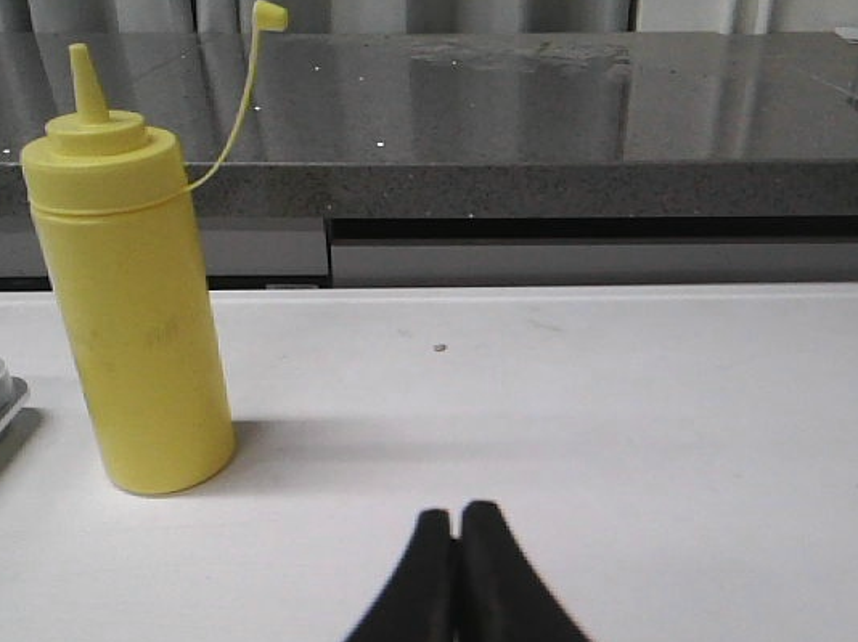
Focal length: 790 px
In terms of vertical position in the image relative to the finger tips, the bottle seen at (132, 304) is further up.
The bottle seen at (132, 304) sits 260 mm from the gripper's fingertips.
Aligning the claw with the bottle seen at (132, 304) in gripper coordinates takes 140 mm left and 28 mm down.
